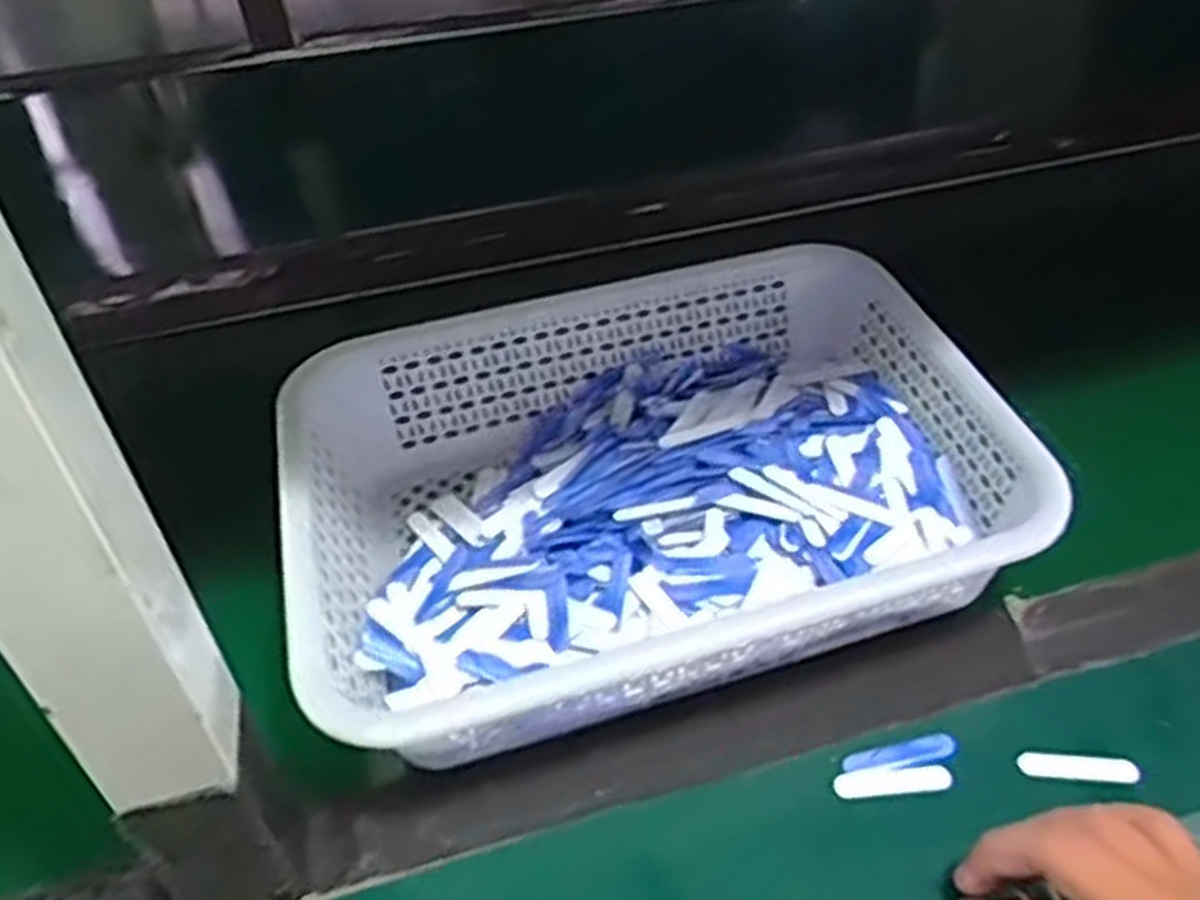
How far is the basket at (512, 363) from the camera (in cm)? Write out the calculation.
Opposite edges: (286, 676), (1050, 451)
True span ~ 42.6 cm
Span in pixels = sqrt((1050 - 286)**2 + (676 - 451)**2) = 796 px
Focal length ~ 1040 px
Depth = focal length * true span / span in pixels = 1040 * 42.6 / 796 = 55.7 cm
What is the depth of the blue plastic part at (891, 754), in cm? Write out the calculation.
Opposite edges: (840, 760), (957, 748)
True span ~ 5.4 cm
Span in pixels = sqrt((957 - 840)**2 + (760 - 748)**2) = 118 px
Depth = focal length * true span / span in pixels = 1040 * 5.4 / 118 = 47.6 cm
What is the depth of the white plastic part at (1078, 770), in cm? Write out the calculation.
Opposite edges: (1016, 763), (1141, 774)
True span ~ 5.6 cm
Span in pixels = sqrt((1141 - 1016)**2 + (774 - 763)**2) = 125 px
Depth = focal length * true span / span in pixels = 1040 * 5.6 / 125 = 46.6 cm
